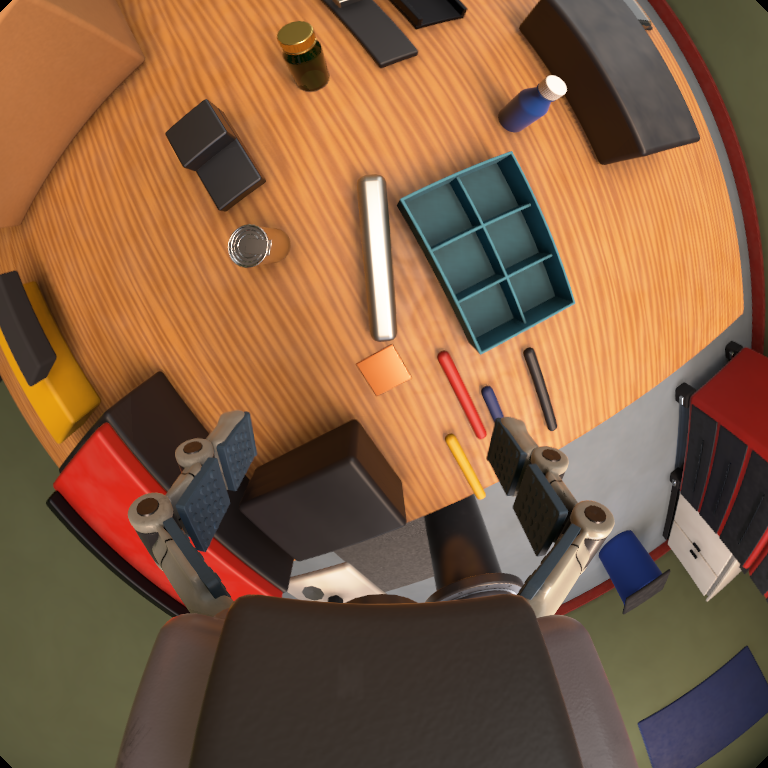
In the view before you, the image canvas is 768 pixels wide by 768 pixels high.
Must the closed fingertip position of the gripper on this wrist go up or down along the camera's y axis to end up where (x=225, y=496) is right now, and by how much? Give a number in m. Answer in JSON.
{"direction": "down", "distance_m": 0.019}

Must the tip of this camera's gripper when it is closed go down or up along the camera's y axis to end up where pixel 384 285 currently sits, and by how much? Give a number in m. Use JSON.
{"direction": "up", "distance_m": 0.122}

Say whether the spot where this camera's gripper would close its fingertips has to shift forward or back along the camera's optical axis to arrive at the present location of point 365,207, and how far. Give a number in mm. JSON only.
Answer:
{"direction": "forward", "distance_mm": 145}

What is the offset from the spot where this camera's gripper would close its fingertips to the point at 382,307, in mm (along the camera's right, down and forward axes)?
(3, -101, 186)

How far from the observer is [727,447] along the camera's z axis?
0.916 m

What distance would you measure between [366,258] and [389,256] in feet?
0.076

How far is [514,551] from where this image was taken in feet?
5.673

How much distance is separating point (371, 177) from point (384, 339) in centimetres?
17.0

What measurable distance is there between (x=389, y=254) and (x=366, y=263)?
25 mm

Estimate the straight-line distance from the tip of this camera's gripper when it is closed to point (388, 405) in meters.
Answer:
0.266

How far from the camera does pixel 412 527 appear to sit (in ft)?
5.073

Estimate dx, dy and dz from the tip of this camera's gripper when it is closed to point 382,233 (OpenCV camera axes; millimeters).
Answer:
(3, -171, 156)

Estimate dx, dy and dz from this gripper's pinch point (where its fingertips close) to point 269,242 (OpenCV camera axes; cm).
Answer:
(-9.4, -14.6, 11.1)

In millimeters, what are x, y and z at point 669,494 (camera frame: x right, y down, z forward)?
(2200, 851, 1687)

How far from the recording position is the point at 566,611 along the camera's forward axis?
6.932 feet

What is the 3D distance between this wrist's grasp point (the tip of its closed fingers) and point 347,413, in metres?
0.273

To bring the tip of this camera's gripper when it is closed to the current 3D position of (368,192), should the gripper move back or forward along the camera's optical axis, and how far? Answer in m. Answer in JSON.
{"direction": "forward", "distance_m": 0.138}

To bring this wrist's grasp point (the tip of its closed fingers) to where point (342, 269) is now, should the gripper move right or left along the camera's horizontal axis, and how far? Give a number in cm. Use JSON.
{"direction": "left", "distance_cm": 4.0}

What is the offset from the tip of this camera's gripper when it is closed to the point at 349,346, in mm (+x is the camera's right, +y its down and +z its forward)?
(-35, -66, 233)

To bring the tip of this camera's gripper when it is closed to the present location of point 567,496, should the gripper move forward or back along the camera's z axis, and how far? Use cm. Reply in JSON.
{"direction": "back", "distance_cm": 5.0}
